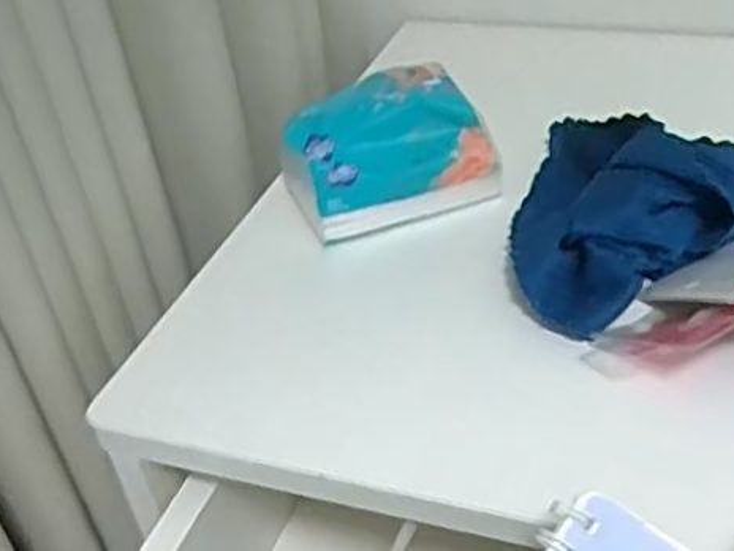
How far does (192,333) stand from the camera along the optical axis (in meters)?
0.54

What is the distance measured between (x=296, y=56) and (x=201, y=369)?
1.045 feet

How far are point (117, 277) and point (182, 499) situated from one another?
6.35 inches

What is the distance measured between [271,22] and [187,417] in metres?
0.33

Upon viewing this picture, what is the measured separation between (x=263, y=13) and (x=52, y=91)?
215 mm

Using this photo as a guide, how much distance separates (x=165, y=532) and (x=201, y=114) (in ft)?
0.96

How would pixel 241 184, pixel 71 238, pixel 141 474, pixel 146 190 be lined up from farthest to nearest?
pixel 241 184
pixel 146 190
pixel 71 238
pixel 141 474

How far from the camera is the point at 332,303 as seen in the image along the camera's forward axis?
566 mm

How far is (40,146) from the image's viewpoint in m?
0.53

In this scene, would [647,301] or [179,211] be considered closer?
[647,301]

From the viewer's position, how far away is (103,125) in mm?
580

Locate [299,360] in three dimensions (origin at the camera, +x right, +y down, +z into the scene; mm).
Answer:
(-38, 48, 547)

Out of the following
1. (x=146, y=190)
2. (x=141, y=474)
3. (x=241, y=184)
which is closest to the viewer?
(x=141, y=474)

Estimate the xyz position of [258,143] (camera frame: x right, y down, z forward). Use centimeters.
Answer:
(-8.3, -10.1, 74.3)

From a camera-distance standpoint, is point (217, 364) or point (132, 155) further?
point (132, 155)

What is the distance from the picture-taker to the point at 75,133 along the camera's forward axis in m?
0.56

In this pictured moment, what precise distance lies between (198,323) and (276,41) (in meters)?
0.27

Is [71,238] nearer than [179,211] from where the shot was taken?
Yes

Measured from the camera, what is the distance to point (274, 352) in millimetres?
545

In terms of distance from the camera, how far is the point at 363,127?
582mm

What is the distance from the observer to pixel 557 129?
2.075 feet

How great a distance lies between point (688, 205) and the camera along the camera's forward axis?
1.659 ft

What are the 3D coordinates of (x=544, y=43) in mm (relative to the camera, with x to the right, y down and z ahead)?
(166, -216, 894)
